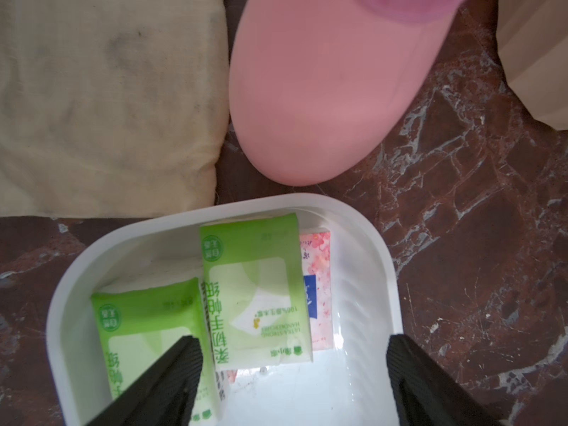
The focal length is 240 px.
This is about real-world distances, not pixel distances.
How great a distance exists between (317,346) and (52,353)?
0.13m

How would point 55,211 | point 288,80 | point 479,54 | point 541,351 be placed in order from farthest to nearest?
point 541,351
point 479,54
point 55,211
point 288,80

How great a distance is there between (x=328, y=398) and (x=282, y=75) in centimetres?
21.8

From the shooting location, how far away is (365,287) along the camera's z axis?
14.1cm

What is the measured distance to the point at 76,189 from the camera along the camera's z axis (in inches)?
6.12

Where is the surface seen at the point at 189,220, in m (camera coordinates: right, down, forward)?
(-0.043, 0.003, 0.110)

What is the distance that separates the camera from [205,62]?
157 millimetres

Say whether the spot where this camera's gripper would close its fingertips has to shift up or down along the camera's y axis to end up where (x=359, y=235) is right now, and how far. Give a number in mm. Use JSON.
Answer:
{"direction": "up", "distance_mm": 39}

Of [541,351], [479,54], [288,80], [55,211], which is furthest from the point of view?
[541,351]

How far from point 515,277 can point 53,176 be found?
1.184 feet

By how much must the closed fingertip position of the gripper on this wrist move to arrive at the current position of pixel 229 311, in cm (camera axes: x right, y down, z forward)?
(-3.1, -0.4, 2.7)

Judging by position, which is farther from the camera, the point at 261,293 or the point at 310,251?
the point at 310,251

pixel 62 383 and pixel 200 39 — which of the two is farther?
pixel 200 39

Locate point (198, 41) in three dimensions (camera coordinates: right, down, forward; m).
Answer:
(-0.055, -0.103, 0.156)

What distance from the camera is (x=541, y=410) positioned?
0.22 m

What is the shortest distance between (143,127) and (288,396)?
0.694 feet

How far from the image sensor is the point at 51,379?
0.17 meters

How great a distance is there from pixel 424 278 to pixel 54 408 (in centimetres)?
29.1

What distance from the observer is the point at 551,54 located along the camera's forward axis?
0.15 metres

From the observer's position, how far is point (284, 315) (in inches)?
4.77

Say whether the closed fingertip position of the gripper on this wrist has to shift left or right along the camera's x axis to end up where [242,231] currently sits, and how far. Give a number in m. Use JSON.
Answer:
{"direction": "left", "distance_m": 0.025}

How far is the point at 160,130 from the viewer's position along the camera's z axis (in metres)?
0.16

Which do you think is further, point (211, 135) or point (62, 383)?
point (211, 135)

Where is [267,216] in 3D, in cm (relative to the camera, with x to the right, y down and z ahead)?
(-0.8, 0.2, 12.4)

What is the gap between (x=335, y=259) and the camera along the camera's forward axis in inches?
6.78

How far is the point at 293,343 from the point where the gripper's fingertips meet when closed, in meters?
0.03

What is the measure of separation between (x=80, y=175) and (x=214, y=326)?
125 millimetres
